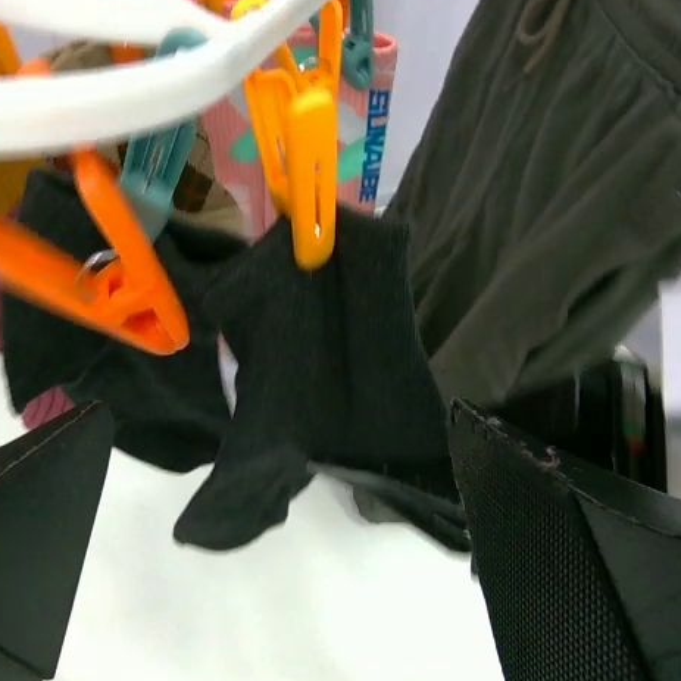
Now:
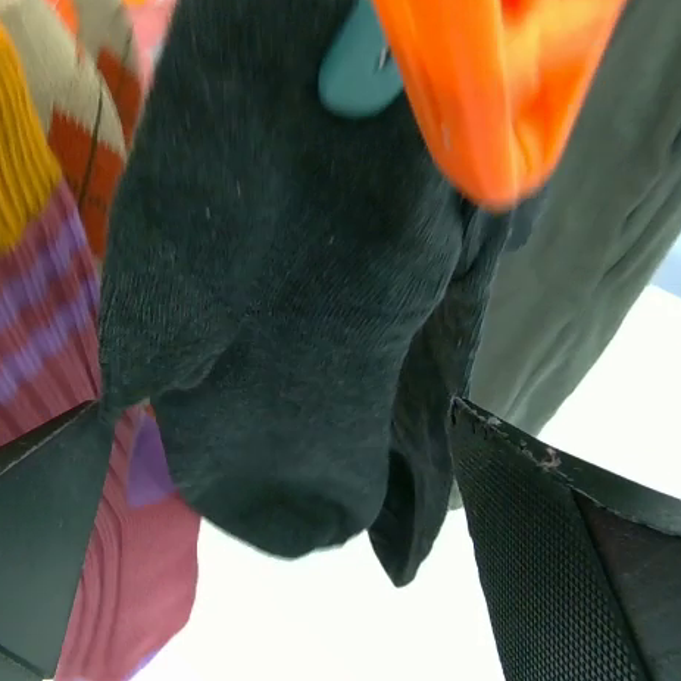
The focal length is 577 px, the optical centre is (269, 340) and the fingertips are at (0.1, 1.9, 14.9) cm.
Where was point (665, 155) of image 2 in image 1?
[562, 320]
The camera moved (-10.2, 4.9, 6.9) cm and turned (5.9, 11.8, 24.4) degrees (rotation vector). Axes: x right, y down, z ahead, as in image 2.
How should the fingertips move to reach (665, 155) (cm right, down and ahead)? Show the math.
Match in image 1: (562, 320)
Lens distortion: small
Corrected for the turn = (562, 320) rotated by (-5.9, -11.8, -24.4) degrees = (408, 291)
Disparity in x = 408 - 665 = -257 px
Pixels from centre = 408 - 269 = 139 px
Depth = (focal length * move right - pixels from centre * move ahead) / disparity = (577 * (-10.2) - 139 * 6.9) / (-257) = (-5885.4 - 959.1) / (-257) = -6844.5 / (-257) = 26.6 cm
Right of the camera ~ 18.5 cm
Down from the camera ~ -8.7 cm
From the fingertips = (right, down, depth) - fingertips = (18.5, -8.7, 26.6) - (0.1, 1.9, 14.9) = (18.4, -10.6, 11.7) cm
Between the fingers? no
